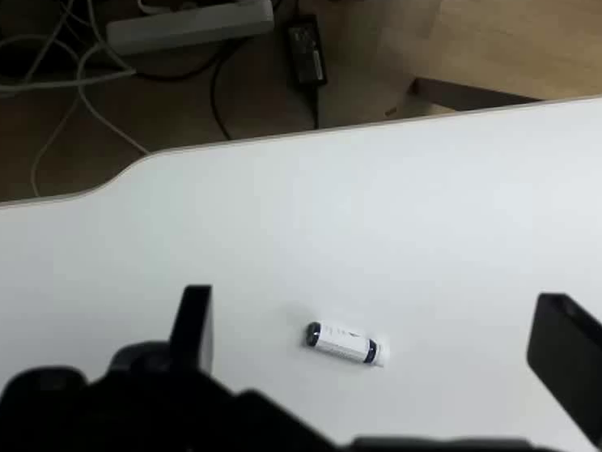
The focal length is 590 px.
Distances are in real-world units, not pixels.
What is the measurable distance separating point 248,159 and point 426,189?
163 mm

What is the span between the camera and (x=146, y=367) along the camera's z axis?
4.40 inches

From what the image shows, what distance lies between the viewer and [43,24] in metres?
1.155

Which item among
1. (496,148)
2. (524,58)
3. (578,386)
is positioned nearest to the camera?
(578,386)

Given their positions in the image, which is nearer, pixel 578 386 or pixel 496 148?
pixel 578 386

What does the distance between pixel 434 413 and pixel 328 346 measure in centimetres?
14.4

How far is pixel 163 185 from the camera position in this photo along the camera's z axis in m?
0.524

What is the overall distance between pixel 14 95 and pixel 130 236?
81.8 centimetres

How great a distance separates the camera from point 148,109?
1217 mm

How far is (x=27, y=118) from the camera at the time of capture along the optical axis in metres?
1.195

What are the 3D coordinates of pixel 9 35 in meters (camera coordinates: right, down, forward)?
(-0.577, -0.377, 1.152)

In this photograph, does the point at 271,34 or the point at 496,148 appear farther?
the point at 271,34

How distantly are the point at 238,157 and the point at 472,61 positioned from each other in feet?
3.043

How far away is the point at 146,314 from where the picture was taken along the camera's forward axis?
1.836ft

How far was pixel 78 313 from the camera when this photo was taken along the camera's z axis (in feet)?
1.814

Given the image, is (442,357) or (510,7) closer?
(442,357)

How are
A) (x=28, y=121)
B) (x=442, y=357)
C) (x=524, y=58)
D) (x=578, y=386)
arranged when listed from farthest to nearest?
(x=524, y=58)
(x=28, y=121)
(x=442, y=357)
(x=578, y=386)

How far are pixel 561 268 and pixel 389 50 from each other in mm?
803

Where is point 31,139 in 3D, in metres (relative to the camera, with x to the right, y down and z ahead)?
(-0.559, -0.179, 1.206)

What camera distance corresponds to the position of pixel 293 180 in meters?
0.534

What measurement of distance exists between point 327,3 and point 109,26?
0.441 m

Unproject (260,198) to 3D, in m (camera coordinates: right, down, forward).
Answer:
(-0.037, -0.025, 0.536)

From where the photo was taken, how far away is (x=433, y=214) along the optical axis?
0.556m
